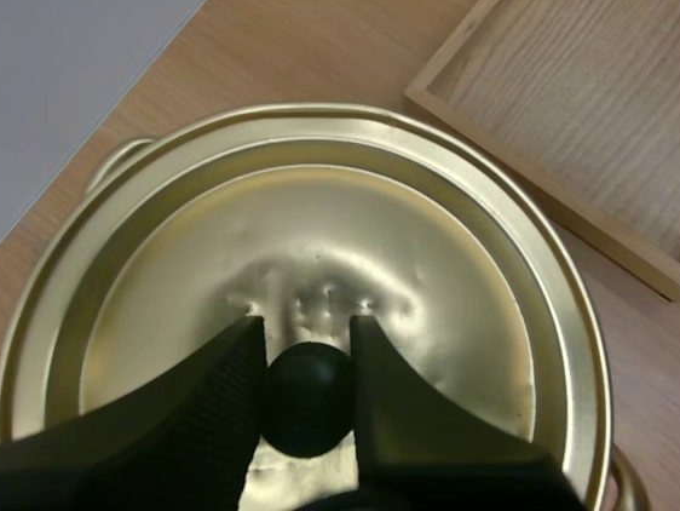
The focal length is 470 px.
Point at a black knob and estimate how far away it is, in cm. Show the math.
Location: (307, 396)
Endpoints: (307, 342), (307, 457)
Apparent size = 457 - 342 = 115 px
True size: about 2.7 cm
Distance from the camera = focal length * true size / apparent size = 470 * 2.7 / 115 = 11.0 cm
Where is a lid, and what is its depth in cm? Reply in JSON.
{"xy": [324, 233], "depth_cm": 15.4}
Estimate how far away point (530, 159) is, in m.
0.23
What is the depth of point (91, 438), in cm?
6.2
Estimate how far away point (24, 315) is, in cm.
13.7
